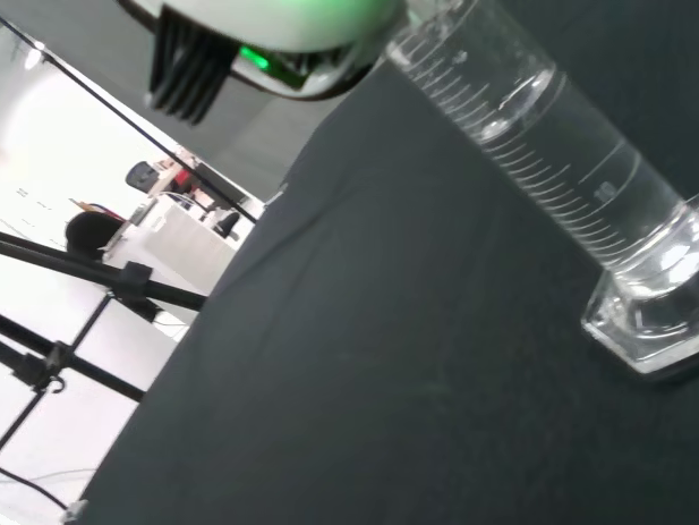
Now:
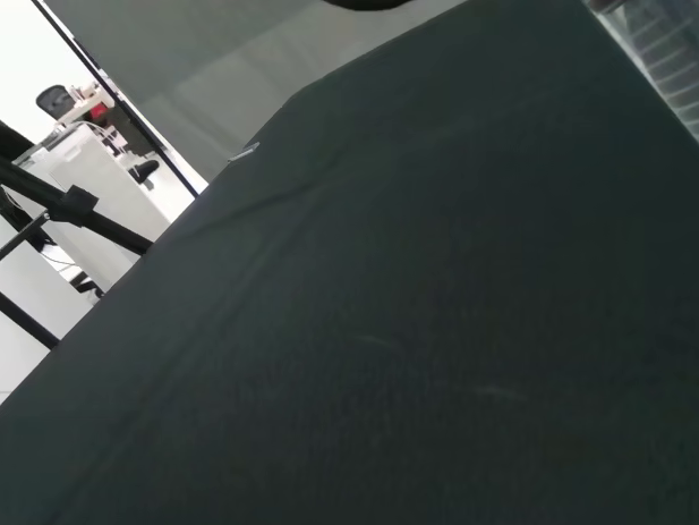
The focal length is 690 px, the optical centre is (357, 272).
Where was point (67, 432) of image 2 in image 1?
[135, 488]
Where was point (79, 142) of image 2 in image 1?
[163, 212]
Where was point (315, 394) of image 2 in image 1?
[306, 419]
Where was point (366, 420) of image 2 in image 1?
[340, 436]
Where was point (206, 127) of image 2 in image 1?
[271, 171]
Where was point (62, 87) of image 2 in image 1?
[145, 163]
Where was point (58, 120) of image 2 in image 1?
[148, 194]
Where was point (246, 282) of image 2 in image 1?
[267, 323]
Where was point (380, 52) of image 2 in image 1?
[381, 72]
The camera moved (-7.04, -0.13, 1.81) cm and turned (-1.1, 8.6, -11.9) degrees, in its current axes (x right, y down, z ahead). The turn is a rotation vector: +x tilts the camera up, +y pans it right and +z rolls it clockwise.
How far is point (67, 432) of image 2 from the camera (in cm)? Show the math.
Same point in image 1: (135, 488)
Lens distortion: small
With the camera's turn undone = (135, 488) rotated by (1.1, -8.6, 11.9) degrees = (-26, 423)
Disparity in x = -26 - 67 = -93 px
Pixels from centre = -26 - 357 = -383 px
Depth = (focal length * move right - pixels from centre * move ahead) / disparity = (690 * (-7.04) - (-383) * 1.81) / (-93) = (-4857.6 - (-693.23)) / (-93) = -4164.37 / (-93) = 44.8 cm
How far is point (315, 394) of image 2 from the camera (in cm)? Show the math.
Same point in image 1: (306, 419)
Lens distortion: small
With the camera's turn undone = (306, 419) rotated by (1.1, -8.6, 11.9) degrees = (172, 384)
Disparity in x = 172 - 315 = -143 px
Pixels from centre = 172 - 357 = -185 px
Depth = (focal length * move right - pixels from centre * move ahead) / disparity = (690 * (-7.04) - (-185) * 1.81) / (-143) = (-4857.6 - (-334.85)) / (-143) = -4522.75 / (-143) = 31.6 cm
